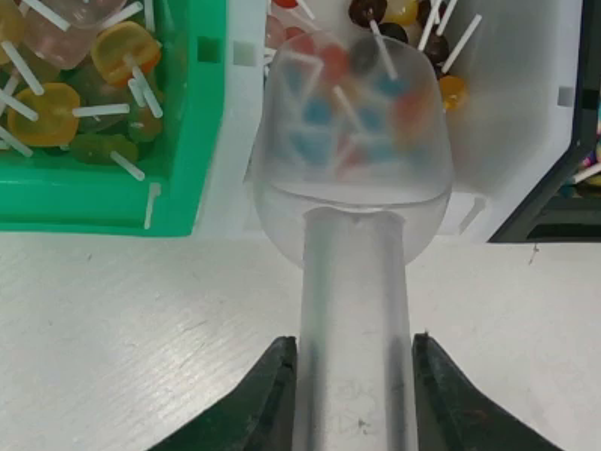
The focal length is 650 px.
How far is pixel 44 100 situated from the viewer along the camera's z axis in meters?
0.215

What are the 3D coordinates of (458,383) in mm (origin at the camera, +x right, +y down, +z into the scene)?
(27, 27, 108)

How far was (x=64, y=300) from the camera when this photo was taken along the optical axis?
0.250m

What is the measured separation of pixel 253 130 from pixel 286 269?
0.096m

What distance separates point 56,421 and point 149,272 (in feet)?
0.219

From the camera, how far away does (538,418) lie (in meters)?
0.321

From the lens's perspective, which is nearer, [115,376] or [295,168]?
[295,168]

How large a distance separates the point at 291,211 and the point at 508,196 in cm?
11.2

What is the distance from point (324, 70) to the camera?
0.611 feet

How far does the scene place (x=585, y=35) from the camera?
0.216 m

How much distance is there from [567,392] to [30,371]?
10.01 inches

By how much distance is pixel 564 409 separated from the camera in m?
0.325

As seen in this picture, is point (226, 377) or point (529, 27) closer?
point (529, 27)

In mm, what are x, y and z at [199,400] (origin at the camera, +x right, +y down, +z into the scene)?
(-41, 72, 269)

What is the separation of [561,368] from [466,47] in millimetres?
172

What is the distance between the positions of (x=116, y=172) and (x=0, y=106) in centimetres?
4.4

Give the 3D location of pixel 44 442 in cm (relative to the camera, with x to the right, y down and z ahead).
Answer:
(-9.7, 8.3, 25.2)

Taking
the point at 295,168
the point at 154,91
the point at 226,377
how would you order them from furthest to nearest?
1. the point at 226,377
2. the point at 154,91
3. the point at 295,168

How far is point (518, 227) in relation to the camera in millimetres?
258

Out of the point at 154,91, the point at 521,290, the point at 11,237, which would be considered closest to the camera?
the point at 154,91

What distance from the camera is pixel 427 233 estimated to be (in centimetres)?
16.8

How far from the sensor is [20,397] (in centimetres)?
24.8

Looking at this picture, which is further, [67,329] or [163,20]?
[67,329]
